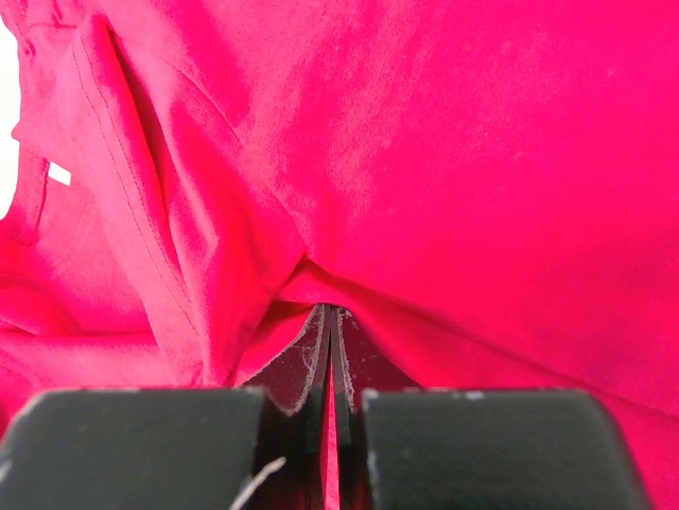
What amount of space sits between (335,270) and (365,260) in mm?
11

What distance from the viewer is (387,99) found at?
0.130 meters

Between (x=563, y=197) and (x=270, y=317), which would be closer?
(x=563, y=197)

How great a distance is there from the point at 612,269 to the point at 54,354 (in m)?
0.277

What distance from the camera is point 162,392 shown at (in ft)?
0.112

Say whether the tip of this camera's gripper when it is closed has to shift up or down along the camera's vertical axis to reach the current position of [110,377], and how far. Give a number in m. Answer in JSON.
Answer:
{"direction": "down", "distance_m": 0.044}

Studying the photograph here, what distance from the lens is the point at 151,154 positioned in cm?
16.6

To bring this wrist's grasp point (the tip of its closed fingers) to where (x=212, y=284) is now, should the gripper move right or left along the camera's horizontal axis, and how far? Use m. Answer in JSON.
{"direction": "left", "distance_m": 0.041}

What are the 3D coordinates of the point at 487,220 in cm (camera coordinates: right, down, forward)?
(4.4, -1.0, 12.2)

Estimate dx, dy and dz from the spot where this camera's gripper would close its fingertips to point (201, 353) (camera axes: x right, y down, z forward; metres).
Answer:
(-0.053, 0.019, 0.019)

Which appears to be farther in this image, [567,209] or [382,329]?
[382,329]

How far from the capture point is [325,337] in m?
0.112

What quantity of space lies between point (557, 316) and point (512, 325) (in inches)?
0.49

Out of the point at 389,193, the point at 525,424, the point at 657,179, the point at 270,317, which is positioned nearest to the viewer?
the point at 525,424

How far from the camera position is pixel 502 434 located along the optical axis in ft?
0.104

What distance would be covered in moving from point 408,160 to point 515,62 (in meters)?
0.039

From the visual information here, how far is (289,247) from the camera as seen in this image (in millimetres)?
145

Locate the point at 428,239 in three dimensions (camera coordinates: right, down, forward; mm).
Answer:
(28, -5, 127)

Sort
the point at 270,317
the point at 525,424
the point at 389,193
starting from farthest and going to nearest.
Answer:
1. the point at 270,317
2. the point at 389,193
3. the point at 525,424

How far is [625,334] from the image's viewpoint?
111 mm

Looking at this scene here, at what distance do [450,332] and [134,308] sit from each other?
157mm

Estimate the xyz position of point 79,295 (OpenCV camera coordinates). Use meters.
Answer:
(-0.143, 0.022, 0.227)

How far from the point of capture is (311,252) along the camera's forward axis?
14.1cm

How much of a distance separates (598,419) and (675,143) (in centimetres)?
10.0

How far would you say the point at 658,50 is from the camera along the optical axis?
0.102 m

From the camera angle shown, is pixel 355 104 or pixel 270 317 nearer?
pixel 355 104

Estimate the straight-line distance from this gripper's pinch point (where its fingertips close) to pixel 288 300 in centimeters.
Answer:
1.6
